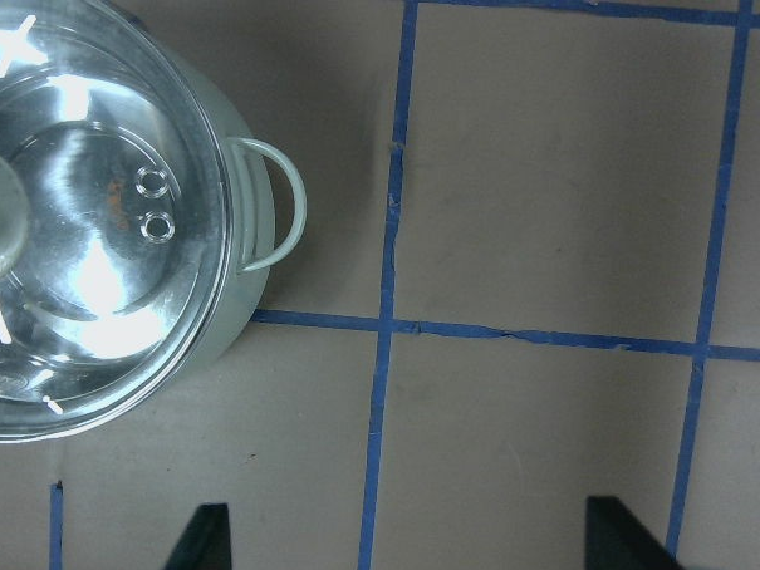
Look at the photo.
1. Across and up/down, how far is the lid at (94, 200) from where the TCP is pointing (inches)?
left by 6.9, up by 3.8
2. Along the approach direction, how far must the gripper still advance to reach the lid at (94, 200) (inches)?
8.2
